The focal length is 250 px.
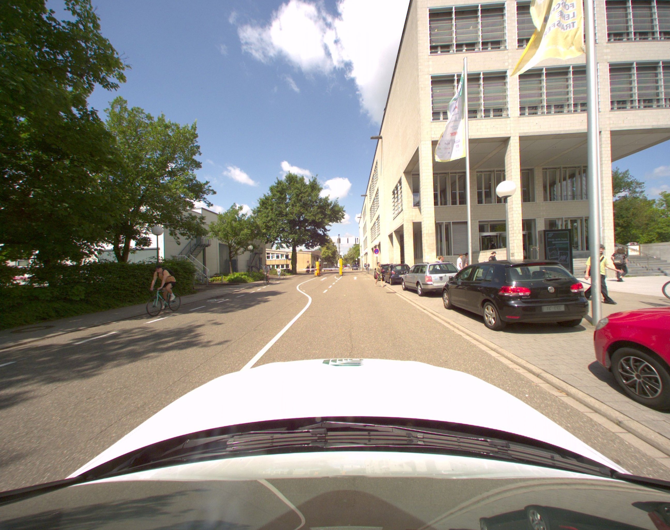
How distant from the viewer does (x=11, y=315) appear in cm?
733

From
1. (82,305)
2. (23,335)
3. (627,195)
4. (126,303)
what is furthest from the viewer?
(627,195)

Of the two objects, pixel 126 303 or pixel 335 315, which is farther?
pixel 126 303

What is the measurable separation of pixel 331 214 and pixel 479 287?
37042 millimetres

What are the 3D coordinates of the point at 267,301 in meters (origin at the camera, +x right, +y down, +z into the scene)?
(-3.16, 1.64, 10.93)

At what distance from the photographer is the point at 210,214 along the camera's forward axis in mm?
31795

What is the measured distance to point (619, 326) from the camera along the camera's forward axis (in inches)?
107

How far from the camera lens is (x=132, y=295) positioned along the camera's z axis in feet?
37.8

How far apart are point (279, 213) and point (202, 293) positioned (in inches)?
1132

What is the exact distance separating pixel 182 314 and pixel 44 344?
3.37 meters

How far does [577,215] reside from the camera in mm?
20670

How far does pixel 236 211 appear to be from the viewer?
2705 centimetres

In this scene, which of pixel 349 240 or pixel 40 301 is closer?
pixel 40 301

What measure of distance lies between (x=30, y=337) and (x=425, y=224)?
16.8 meters

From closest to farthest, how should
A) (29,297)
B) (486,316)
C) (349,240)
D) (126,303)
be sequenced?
(486,316)
(29,297)
(126,303)
(349,240)

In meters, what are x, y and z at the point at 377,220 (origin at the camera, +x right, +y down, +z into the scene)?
(6.24, -7.00, 41.25)

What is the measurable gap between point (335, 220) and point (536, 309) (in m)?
43.4

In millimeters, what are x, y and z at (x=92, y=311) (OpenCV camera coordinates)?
(-9382, 1818, 9533)

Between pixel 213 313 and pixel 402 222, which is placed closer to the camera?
pixel 213 313

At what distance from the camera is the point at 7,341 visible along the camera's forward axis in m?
5.90

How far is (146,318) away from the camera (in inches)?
325

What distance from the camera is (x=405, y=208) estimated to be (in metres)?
21.2

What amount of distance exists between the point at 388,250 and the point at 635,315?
28.4 metres
